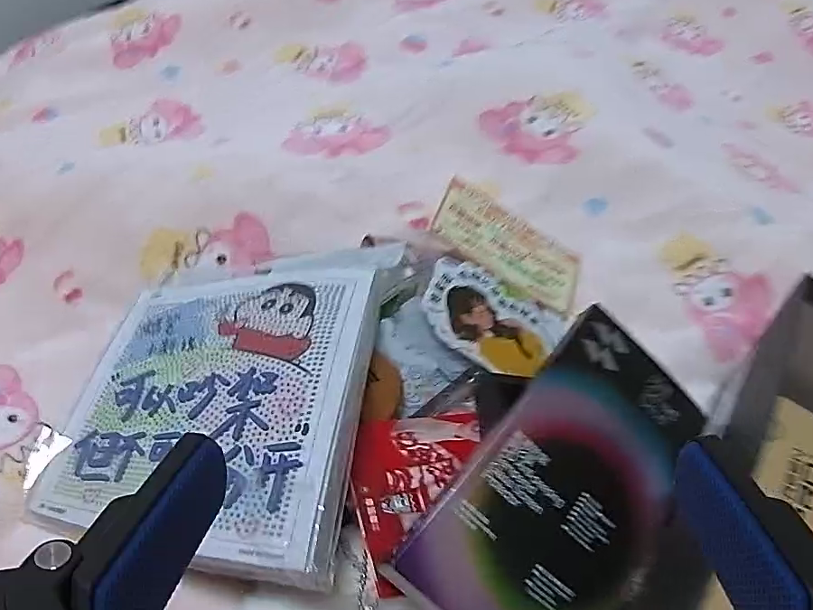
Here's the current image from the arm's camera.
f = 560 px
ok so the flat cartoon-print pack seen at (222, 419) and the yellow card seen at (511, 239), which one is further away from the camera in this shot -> yellow card
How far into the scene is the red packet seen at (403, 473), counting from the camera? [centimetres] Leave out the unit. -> 25.6
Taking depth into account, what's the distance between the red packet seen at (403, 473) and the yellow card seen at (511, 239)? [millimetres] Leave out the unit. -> 172
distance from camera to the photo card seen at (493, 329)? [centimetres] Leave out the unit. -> 32.2
